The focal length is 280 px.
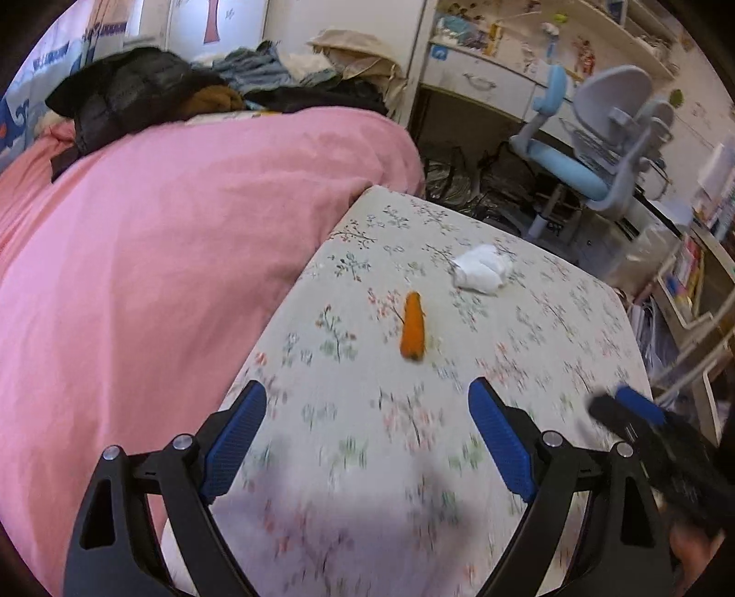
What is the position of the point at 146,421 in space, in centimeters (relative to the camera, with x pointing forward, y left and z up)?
(13.0, 14.2, -7.2)

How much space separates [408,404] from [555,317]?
0.236 meters

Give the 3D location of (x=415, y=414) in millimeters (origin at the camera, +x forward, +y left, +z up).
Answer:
(192, -35, -76)

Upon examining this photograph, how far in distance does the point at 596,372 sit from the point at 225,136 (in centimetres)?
61.7

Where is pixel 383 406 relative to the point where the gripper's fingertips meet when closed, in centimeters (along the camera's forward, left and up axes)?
(6.2, -1.2, -3.5)

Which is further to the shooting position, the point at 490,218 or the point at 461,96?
the point at 490,218

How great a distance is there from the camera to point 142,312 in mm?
155

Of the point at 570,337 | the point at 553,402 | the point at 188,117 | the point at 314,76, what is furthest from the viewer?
the point at 314,76

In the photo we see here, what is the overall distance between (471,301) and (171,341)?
0.276m

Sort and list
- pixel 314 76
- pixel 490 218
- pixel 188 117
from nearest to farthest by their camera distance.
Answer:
pixel 188 117 < pixel 314 76 < pixel 490 218

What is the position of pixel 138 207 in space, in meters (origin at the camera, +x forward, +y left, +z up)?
(0.206, 0.235, 0.104)

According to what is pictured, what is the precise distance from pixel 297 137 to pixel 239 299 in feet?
0.960

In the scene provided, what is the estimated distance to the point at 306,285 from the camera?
9.82 inches

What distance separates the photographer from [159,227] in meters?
0.197

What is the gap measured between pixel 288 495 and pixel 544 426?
21.3cm

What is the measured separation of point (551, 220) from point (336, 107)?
117.4 cm

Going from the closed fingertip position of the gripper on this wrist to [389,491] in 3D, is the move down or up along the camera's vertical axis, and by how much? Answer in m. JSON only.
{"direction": "down", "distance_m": 0.081}

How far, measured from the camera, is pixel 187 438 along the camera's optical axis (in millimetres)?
67

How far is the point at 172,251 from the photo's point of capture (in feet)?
0.622

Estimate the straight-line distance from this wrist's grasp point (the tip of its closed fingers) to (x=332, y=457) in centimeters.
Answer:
7.1

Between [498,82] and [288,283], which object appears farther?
[498,82]

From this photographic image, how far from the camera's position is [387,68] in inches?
25.98

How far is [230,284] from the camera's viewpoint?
8.14 inches

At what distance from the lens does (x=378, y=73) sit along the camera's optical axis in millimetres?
681

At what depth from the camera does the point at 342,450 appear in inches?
6.52

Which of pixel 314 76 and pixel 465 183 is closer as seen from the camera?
pixel 314 76

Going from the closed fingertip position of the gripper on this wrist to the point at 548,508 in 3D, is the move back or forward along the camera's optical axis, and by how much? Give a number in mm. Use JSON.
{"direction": "back", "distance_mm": 87}
